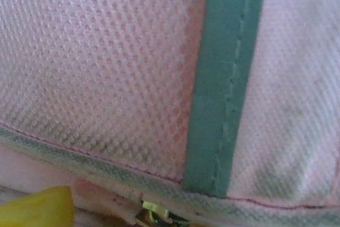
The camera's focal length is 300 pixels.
Which way should you move, and how far in each direction, so you point directly at the grey strap at 229,49?
Answer: Right 0.7 inches, up 2.1 inches
